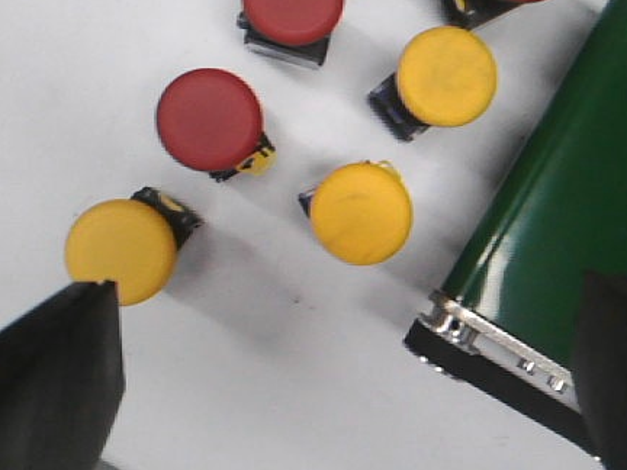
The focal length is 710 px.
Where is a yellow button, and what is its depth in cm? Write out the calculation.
Location: (122, 242)
Edge pixels: (75, 225), (171, 273)
Size in pixels = sqrt((171 - 75)^2 + (273 - 225)^2) = 107 px
Actual size ≈ 3.7 cm
Depth = focal length * actual size / size in pixels = 710 * 3.7 / 107 = 24.6 cm
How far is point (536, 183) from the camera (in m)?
0.27
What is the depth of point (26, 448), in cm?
7.9
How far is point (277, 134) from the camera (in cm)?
33.2
